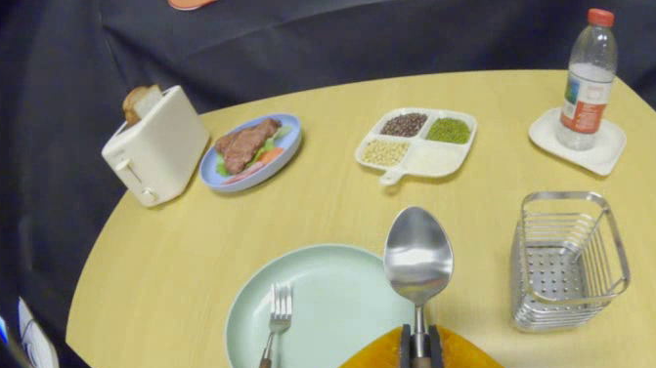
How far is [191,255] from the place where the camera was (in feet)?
1.362

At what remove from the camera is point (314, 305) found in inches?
11.48

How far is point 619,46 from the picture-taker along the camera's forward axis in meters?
0.474

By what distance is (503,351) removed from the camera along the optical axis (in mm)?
194

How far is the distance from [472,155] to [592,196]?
0.229 meters

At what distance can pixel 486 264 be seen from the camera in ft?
0.882

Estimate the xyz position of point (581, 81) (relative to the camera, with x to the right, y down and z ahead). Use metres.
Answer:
(0.293, -0.154, 0.272)

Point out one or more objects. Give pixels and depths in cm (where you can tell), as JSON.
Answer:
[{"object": "spoon", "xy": [417, 257]}, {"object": "fork", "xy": [271, 342], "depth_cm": 26.1}, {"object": "plate", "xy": [330, 304], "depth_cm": 28.7}, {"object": "wire cutlery holder", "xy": [568, 261]}]

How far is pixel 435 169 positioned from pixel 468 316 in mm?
220

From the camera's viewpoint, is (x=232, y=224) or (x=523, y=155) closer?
(x=523, y=155)

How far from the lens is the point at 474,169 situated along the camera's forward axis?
378mm

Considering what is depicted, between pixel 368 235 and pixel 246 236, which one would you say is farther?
pixel 246 236

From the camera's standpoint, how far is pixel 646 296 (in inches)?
6.30

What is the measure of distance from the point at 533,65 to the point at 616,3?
341mm

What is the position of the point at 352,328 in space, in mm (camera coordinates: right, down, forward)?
(13, 150, 260)

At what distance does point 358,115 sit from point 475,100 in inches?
8.77

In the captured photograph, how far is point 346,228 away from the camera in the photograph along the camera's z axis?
366mm

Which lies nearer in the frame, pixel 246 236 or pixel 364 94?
pixel 246 236
